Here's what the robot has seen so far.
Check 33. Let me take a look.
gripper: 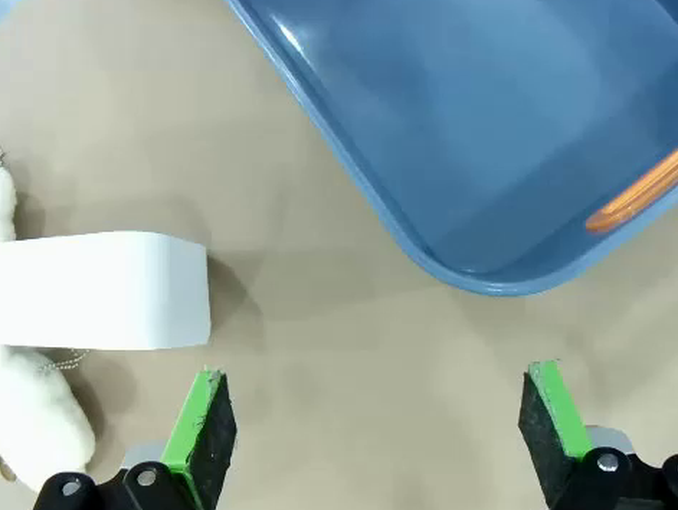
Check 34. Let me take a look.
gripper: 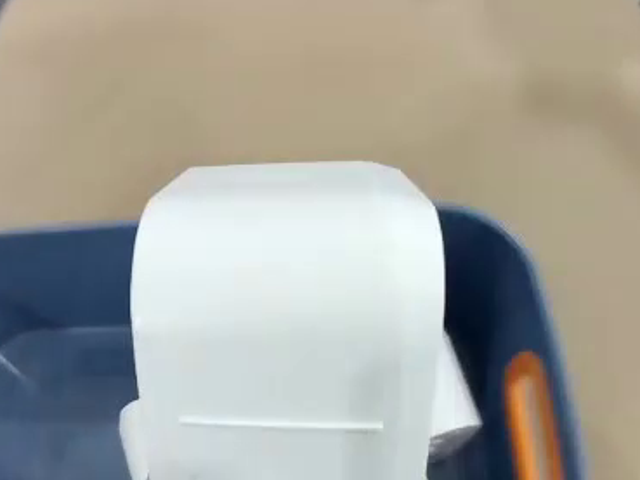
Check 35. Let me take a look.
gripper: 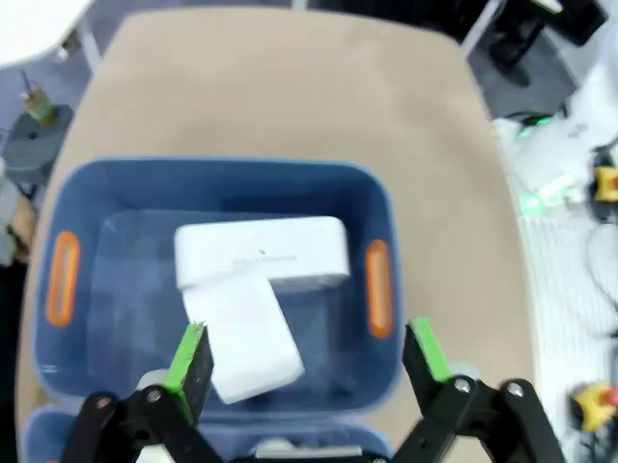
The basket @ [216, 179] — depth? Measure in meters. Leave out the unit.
0.292
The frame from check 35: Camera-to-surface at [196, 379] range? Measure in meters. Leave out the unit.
0.118
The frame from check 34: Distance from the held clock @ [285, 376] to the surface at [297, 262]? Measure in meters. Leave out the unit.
0.017
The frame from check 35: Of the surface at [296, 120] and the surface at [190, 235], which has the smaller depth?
surface at [190, 235]
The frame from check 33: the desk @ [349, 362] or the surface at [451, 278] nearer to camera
surface at [451, 278]
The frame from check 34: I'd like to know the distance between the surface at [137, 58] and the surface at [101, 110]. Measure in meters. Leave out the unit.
0.060
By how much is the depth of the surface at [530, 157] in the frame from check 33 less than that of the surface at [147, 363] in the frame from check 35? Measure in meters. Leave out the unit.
0.047
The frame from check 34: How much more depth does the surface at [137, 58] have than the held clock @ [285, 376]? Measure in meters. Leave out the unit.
0.369
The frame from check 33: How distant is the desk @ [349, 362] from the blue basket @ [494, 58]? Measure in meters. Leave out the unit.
0.167
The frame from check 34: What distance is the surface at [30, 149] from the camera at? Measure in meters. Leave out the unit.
0.407
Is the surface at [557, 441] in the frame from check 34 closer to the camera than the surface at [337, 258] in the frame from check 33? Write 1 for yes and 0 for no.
1
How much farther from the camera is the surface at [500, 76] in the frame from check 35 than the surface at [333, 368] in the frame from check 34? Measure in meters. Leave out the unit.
1.767
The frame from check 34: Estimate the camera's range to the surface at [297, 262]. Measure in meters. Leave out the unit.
0.089
